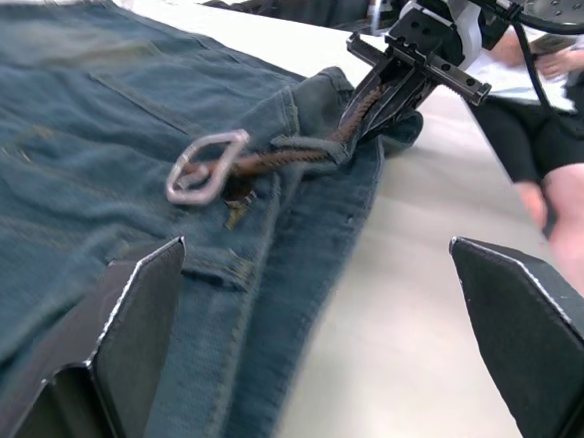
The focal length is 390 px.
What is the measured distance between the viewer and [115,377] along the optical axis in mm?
61

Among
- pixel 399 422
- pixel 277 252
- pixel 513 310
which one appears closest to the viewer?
pixel 513 310

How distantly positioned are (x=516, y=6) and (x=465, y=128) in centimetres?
13.3

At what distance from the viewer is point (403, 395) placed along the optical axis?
14.6 centimetres

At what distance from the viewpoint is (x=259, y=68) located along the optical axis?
0.41 meters

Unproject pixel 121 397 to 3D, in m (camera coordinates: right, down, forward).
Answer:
(-0.028, 0.029, 0.063)

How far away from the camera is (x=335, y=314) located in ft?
0.56

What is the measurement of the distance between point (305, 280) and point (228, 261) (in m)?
0.04

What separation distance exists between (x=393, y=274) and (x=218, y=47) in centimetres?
36.4

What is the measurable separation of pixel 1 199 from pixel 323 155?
0.18 metres

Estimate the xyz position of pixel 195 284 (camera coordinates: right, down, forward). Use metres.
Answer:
(-0.042, 0.029, 0.170)

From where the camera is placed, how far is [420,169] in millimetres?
285

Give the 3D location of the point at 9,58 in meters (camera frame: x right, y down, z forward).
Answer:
(-0.245, -0.140, 0.337)

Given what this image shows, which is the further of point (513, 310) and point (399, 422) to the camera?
point (399, 422)

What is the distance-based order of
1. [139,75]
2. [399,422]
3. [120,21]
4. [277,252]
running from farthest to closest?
1. [120,21]
2. [139,75]
3. [277,252]
4. [399,422]

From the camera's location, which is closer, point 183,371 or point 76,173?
point 183,371

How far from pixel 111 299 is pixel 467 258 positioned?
0.08 meters

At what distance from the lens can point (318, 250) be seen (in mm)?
203

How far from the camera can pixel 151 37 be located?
0.45m

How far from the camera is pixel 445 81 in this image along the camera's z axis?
26.1 centimetres

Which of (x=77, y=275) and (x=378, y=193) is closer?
(x=77, y=275)

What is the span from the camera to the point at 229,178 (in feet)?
0.73

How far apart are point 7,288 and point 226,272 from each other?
0.294 feet
